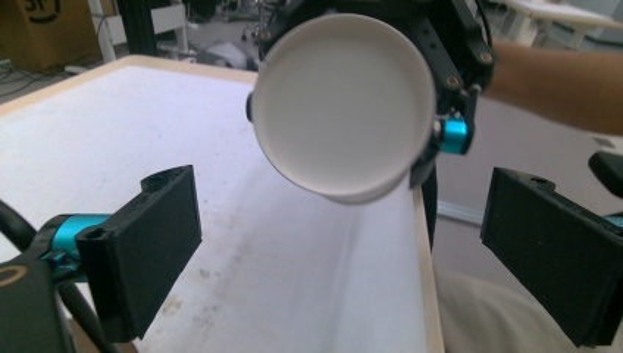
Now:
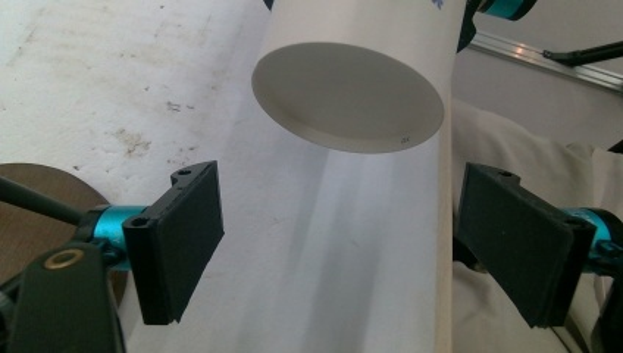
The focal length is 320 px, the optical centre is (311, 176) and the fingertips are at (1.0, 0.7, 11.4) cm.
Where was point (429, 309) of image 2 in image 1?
out of view
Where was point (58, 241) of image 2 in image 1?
out of view
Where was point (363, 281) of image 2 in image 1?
out of view
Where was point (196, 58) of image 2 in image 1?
[225, 236]
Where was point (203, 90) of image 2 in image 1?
[229, 261]
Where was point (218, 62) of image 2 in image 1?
[242, 239]
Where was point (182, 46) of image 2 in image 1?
[217, 228]
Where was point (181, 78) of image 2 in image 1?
[213, 252]
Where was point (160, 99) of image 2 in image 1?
[195, 267]
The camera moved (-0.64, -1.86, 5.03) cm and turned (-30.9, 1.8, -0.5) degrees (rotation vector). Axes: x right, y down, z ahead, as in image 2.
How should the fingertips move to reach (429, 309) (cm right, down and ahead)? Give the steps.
In image 1: out of view, so can't triangulate
Depth ≈ 16.0 cm
Right of the camera = (x − centre x) × depth / focal length = (429 − 311) × 16.0 / 320 = 5.9 cm
Down from the camera = (y − centre y) × depth / focal length = (309 − 176) × 16.0 / 320 = 6.7 cm
Offset = (right, down, depth) − fingertips = (5.9, 6.7, 16.0) − (1.0, 0.7, 11.4) = (4.9, 6.0, 4.6) cm
Would the fingertips close on that exact spot? no
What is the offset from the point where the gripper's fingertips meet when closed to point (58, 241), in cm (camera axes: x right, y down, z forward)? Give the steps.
In image 1: out of view, so can't triangulate
Depth ≈ 14.1 cm
Right of the camera ≈ -11.3 cm
Down from the camera ≈ 2.9 cm
Offset = (right, down, depth) − fingertips = (-11.3, 2.9, 14.1) − (1.0, 0.7, 11.4) = (-12.3, 2.2, 2.7) cm
Would the fingertips close on that exact spot? no
